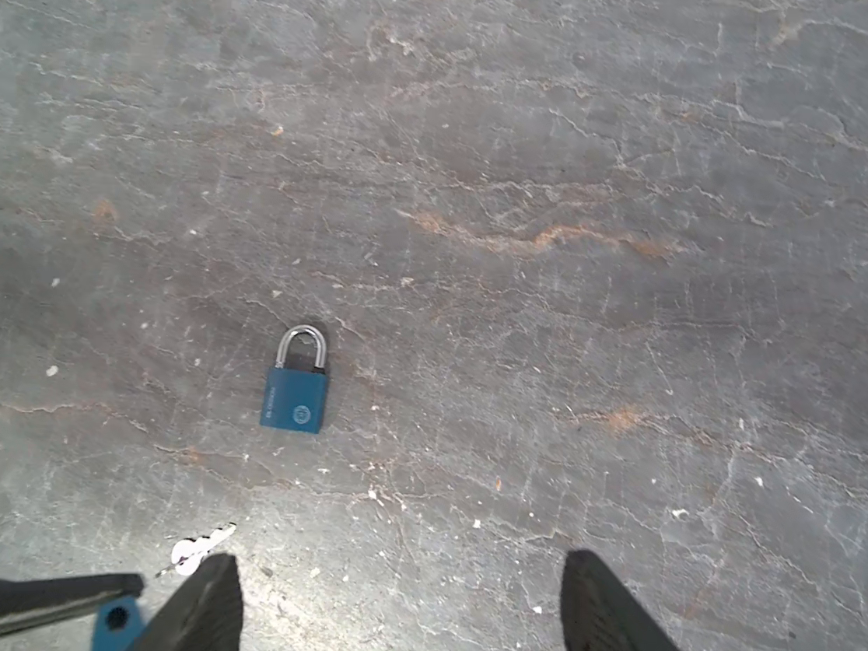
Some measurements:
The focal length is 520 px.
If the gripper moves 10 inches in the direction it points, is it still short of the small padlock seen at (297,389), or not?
nope
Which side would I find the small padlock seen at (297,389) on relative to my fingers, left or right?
left
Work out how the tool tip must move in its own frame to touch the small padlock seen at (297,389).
2.4 inches to the left; 4.3 inches down; 8.1 inches forward
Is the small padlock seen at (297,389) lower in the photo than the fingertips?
nope
